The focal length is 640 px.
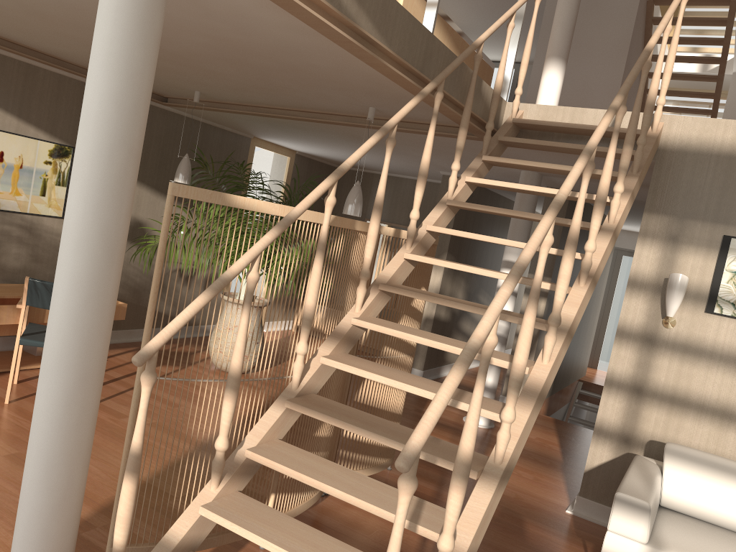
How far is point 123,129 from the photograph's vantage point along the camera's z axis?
203 cm

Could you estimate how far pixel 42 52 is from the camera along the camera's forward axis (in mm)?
5032

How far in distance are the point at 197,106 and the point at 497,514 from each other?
434 cm

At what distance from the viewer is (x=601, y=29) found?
7803mm

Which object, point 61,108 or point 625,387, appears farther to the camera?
point 61,108

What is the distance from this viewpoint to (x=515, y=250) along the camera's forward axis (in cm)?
584

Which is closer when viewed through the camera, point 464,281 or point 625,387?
point 625,387

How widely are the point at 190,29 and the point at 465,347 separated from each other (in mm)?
2574

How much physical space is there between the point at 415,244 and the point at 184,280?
4.24 meters

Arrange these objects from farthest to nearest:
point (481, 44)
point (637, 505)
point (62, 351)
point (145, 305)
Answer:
point (145, 305), point (481, 44), point (637, 505), point (62, 351)

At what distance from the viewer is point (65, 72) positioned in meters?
5.33

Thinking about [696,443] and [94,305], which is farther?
[696,443]

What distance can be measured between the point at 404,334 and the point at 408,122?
98.5 inches

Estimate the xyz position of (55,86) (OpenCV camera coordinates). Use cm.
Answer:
(-260, -158, 531)

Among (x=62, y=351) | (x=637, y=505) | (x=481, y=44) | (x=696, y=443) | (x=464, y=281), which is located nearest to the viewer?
(x=62, y=351)

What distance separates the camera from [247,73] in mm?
4320

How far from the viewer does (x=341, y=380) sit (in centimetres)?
351

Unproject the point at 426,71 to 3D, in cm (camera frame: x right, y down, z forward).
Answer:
(32, -111, 345)

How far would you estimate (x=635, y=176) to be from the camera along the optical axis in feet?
12.0

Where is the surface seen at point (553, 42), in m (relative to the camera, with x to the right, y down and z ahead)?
(1.67, -2.10, 5.73)

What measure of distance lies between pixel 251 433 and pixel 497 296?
1247mm

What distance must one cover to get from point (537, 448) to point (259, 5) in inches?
172

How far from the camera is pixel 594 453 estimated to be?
426 cm
